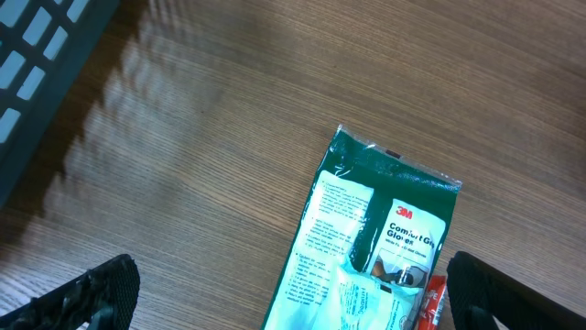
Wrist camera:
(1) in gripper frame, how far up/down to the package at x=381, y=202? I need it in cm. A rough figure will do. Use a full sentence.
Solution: The gripper's vertical error to the package at x=381, y=202, expressed in its own frame, is 8cm down.
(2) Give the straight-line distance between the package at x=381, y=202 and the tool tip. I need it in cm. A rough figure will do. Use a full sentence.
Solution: Distance from the claw tips to the package at x=381, y=202 is estimated at 19cm.
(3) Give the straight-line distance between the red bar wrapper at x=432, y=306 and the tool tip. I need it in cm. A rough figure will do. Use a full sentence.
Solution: Distance from the claw tips to the red bar wrapper at x=432, y=306 is estimated at 21cm.
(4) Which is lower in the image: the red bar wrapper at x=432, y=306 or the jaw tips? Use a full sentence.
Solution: In the image, the red bar wrapper at x=432, y=306 appears lower than the jaw tips.
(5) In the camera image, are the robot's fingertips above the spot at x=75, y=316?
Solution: Yes.
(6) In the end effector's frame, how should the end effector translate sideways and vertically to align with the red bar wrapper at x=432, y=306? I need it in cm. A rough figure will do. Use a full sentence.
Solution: The sideways and vertical offset from the gripper's axis to the red bar wrapper at x=432, y=306 is 12cm to the right and 14cm down.
